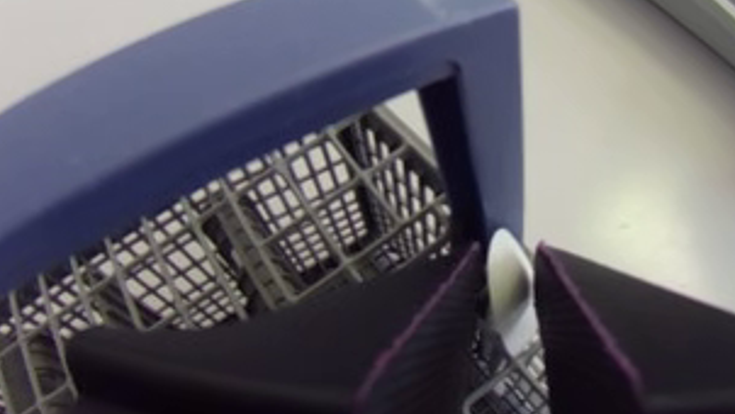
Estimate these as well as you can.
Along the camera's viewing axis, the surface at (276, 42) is 6.9 cm out.
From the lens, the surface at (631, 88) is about 29.8 cm away.
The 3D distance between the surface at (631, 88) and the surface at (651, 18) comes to 7.1 cm.
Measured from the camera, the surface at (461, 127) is 8.6 cm away.
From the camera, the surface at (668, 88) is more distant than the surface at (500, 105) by 20.6 cm.
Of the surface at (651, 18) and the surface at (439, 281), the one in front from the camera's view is the surface at (439, 281).
